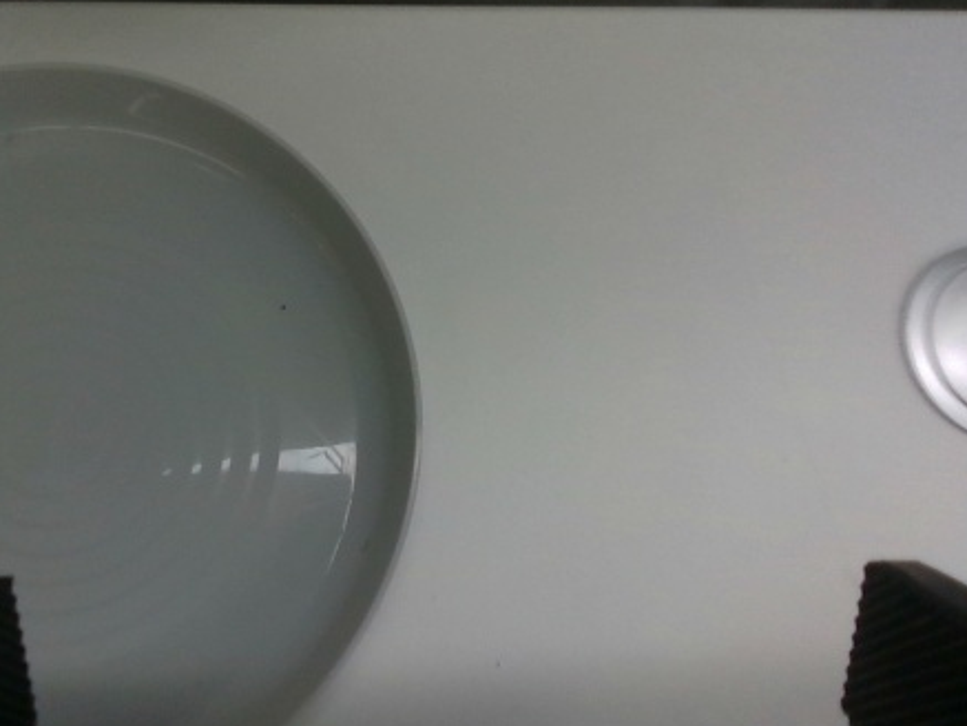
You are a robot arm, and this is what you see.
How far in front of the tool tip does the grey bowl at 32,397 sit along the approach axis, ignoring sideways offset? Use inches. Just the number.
5.4

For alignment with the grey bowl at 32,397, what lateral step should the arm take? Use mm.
left by 103

